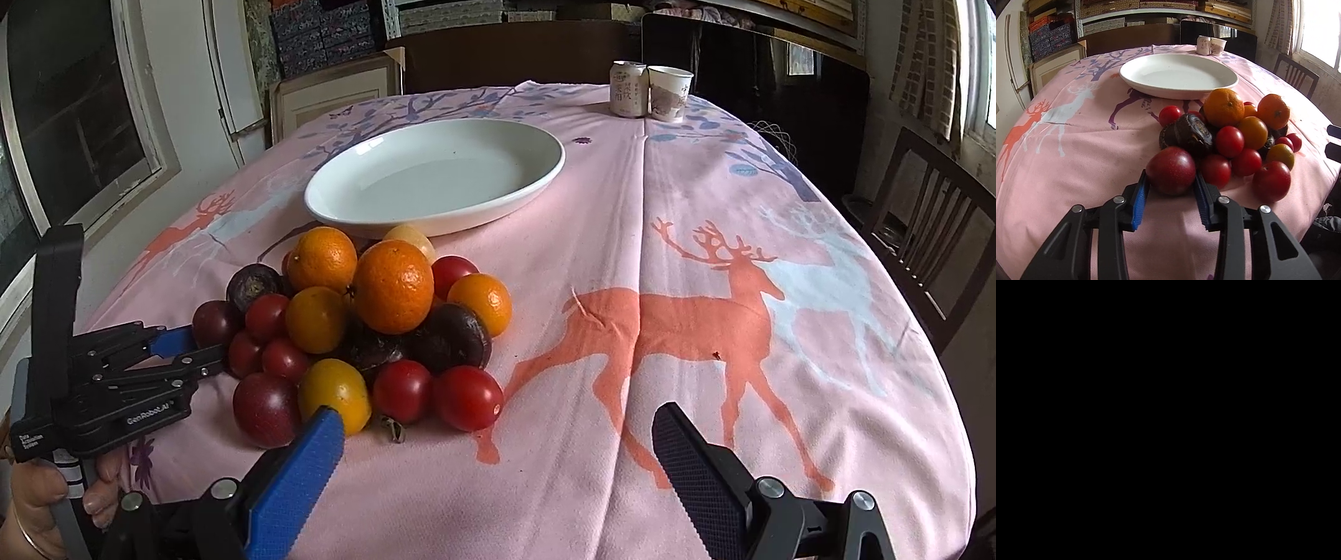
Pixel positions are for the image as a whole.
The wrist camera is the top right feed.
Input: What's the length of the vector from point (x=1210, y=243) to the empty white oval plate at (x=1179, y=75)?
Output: About 12.8 inches.
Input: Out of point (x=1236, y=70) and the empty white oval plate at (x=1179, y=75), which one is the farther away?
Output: Point (x=1236, y=70) is further.
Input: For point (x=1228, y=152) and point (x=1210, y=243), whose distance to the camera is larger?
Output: It would be point (x=1228, y=152).
